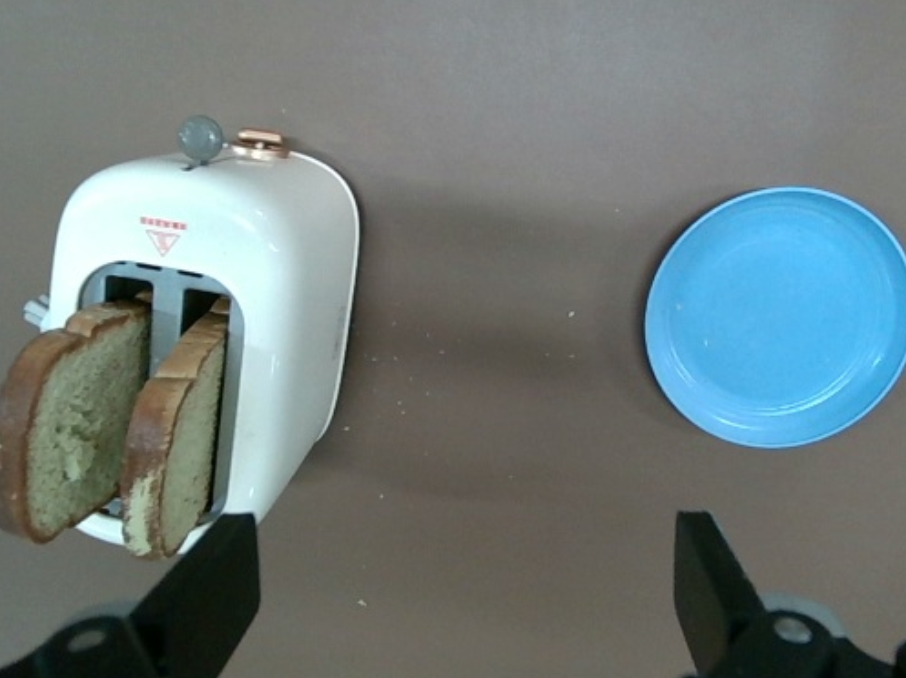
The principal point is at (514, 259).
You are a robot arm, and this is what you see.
Q: What is the position of the toaster in inches, measured from the camera along the axes x right, y up, z backward?
A: (-5.5, 0.8, -14.2)
Q: Measured from the gripper fingertips, where does the slice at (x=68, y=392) sit? Use inches and the camera axes x right, y up, z backward, and give x, y, z.
A: (-7.8, 0.0, -6.4)
